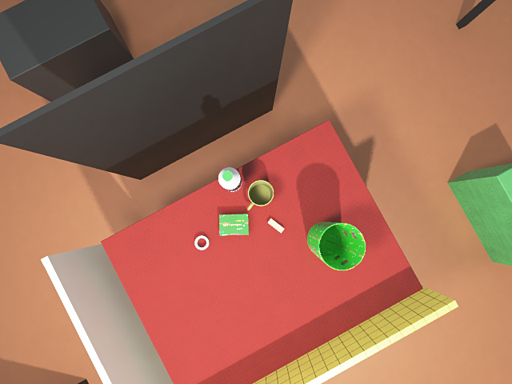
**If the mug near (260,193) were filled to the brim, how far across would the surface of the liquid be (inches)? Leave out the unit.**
3.1

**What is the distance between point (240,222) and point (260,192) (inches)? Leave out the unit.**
5.0

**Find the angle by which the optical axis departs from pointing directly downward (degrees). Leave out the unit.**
3

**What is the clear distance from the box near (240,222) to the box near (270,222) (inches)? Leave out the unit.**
2.6

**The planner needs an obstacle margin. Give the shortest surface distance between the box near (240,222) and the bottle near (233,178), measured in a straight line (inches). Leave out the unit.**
3.1

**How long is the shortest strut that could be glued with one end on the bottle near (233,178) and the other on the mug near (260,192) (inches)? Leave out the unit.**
1.3

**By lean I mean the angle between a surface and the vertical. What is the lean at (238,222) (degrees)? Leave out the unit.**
90

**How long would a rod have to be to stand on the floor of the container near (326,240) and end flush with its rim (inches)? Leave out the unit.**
9.1

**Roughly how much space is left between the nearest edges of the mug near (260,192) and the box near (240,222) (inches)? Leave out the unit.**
0.6

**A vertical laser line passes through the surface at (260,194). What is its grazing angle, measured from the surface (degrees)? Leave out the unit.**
90

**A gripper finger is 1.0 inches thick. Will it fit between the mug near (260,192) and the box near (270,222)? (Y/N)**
Y.

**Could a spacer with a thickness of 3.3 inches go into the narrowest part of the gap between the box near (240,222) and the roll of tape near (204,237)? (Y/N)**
N.

